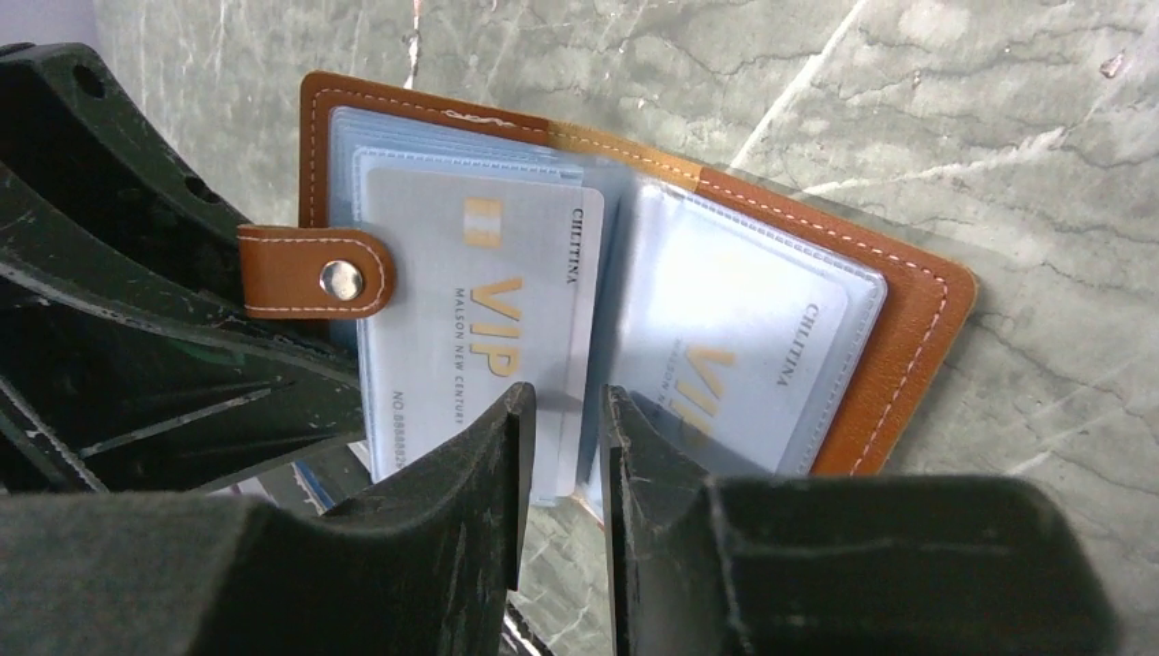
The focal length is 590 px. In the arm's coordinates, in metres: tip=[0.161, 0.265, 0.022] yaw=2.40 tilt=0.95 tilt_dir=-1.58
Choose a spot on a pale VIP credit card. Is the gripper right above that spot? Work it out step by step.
Pale VIP credit card: pixel (465, 328)
Where the gripper would land: (576, 396)
Offset right in the picture ≈ -0.018 m
Offset up in the picture ≈ 0.018 m
Picture right, in the arm's axes = (cos(yaw), sin(yaw)) = (cos(2.40), sin(2.40)) = (-0.737, 0.675)
Picture up, in the arm's axes = (-sin(yaw), cos(yaw)) = (-0.675, -0.737)
Move = offset right · picture right + offset up · picture up = -0.018 · (-0.737, 0.675) + 0.018 · (-0.675, -0.737) = (0.001, -0.025) m
New position = tip + move = (0.161, 0.265) + (0.001, -0.025) = (0.162, 0.240) m
Length of the move = √(0.001² + (-0.025)²) = 0.025 m
Lined up (within 0.02 m)? 0.025 ≥ 0.02, so no
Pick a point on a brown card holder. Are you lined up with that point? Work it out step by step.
Brown card holder: pixel (902, 340)
Where the gripper would land: (576, 396)
Offset right in the picture ≈ 0.071 m
Offset up in the picture ≈ 0.026 m
Picture right, in the arm's axes = (cos(yaw), sin(yaw)) = (cos(2.40), sin(2.40)) = (-0.737, 0.675)
Picture up, in the arm's axes = (-sin(yaw), cos(yaw)) = (-0.675, -0.737)
Move = offset right · picture right + offset up · picture up = 0.071 · (-0.737, 0.675) + 0.026 · (-0.675, -0.737) = (-0.070, 0.029) m
New position = tip + move = (0.161, 0.265) + (-0.070, 0.029) = (0.091, 0.294) m
Length of the move = √((-0.070)² + 0.029²) = 0.076 m
Lined up (within 0.02 m)? 0.076 ≥ 0.02, so no
